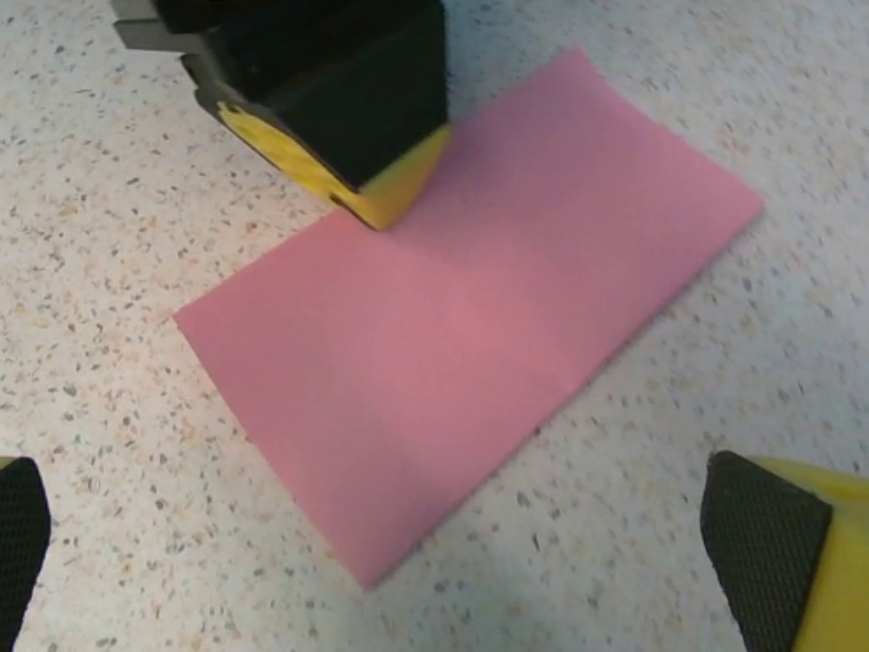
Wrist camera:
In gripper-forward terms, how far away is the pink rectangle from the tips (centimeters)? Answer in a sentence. In the gripper's forward direction, the gap from the tips to the pink rectangle measures 12.3 cm.
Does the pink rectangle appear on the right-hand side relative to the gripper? Yes.
